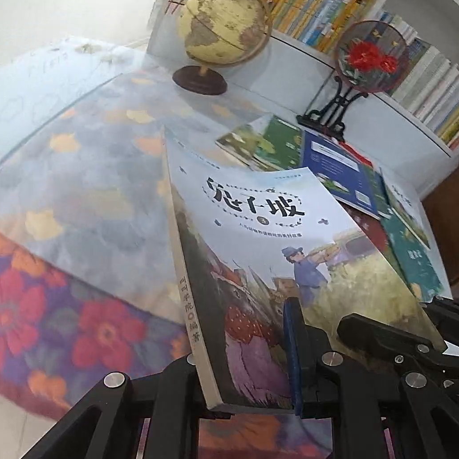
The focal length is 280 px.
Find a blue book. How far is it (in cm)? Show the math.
Position in the image: (344, 176)
Edge pixels: (303, 146), (376, 201)
Span in the image = sqrt((376 - 303)^2 + (201 - 146)^2) = 91 px
Actual span: about 18.2 cm
Distance from the camera = focal length * actual span / span in the image = 280 * 18.2 / 91 = 56.0 cm
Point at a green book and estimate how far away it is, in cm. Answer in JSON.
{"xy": [278, 150], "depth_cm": 49.7}
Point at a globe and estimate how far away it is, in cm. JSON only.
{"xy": [223, 23], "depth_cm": 40.5}
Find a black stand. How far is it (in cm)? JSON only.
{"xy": [327, 120], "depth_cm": 69.5}
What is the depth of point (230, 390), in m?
0.069
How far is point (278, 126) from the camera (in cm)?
57.5
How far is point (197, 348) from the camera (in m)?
0.077
